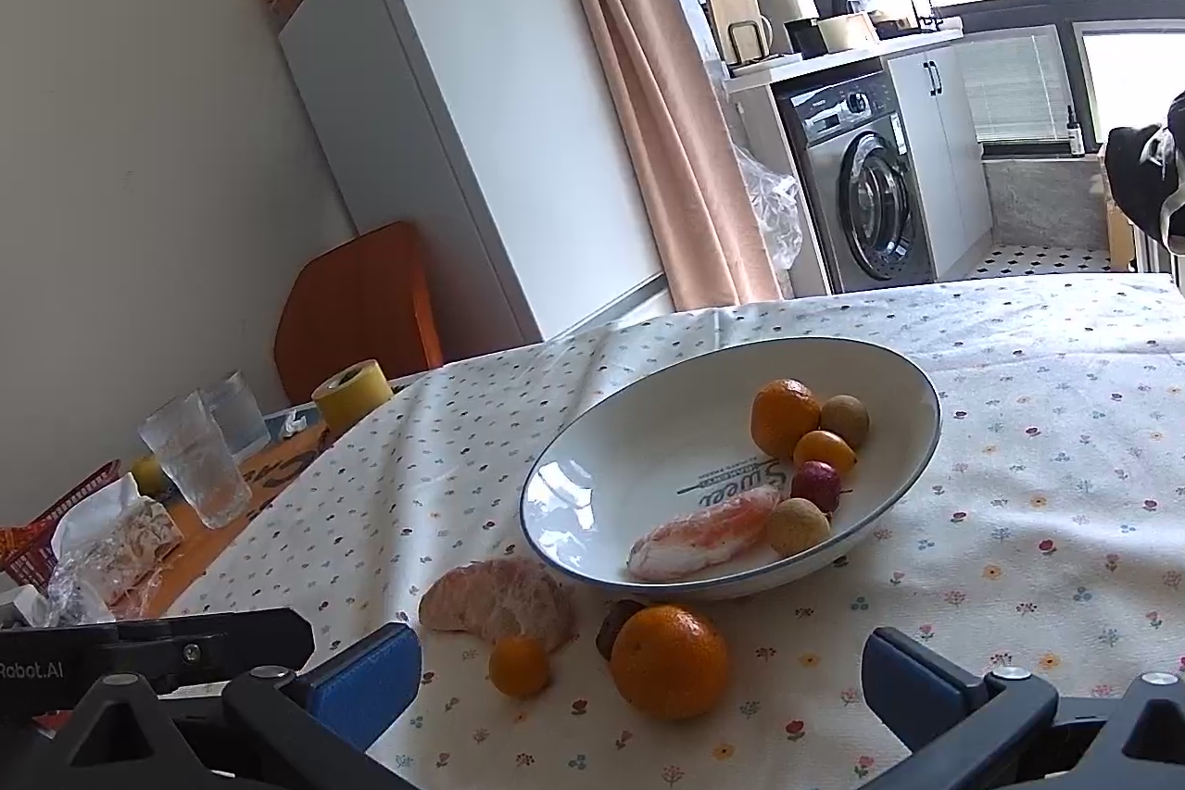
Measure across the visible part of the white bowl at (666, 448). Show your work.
Actual size ≈ 19.4 cm
Edge pixels: (526, 535), (939, 410)
Apparent size = √((939 − 526)² + (535 − 410)²) = 432 px
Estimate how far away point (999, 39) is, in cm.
204.9
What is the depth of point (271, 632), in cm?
17.1
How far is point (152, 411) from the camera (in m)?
1.166
